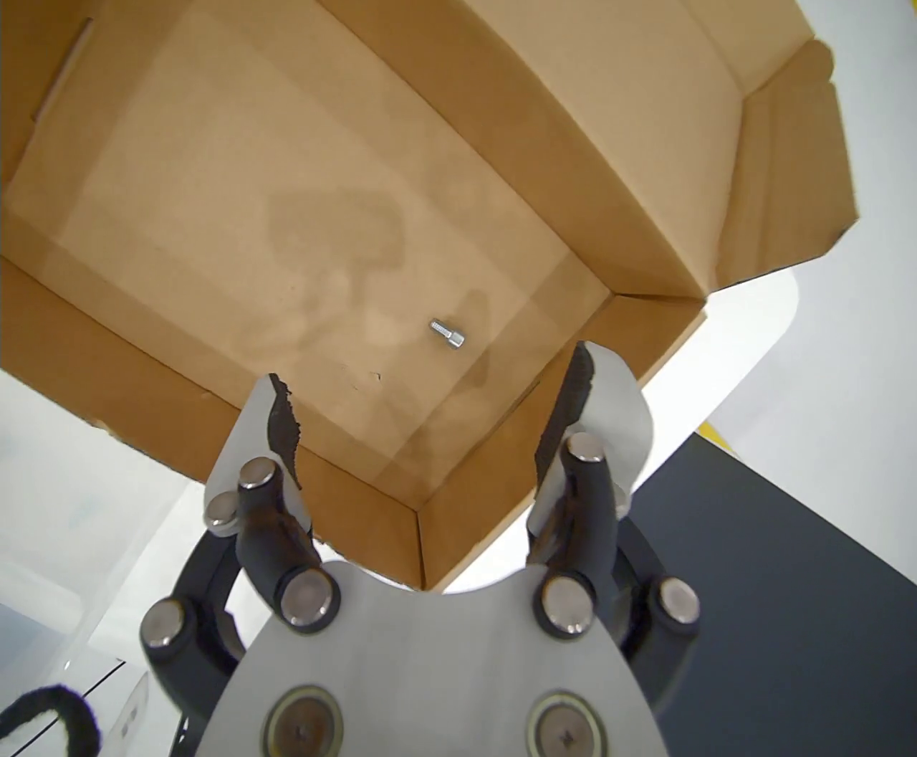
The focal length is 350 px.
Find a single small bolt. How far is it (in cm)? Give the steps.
Location: (449, 333)
Opposite edges: (433, 320), (462, 345)
Apparent size = sqrt((462 - 433)^2 + (345 - 320)^2) = 38 px
Physical size ≈ 2.3 cm
Depth = focal length * physical size / apparent size = 350 * 2.3 / 38 = 21.2 cm
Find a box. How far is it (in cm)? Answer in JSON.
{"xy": [216, 181], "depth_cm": 17.2}
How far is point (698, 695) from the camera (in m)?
0.550
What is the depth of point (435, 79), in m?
0.153
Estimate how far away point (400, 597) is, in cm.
5.8
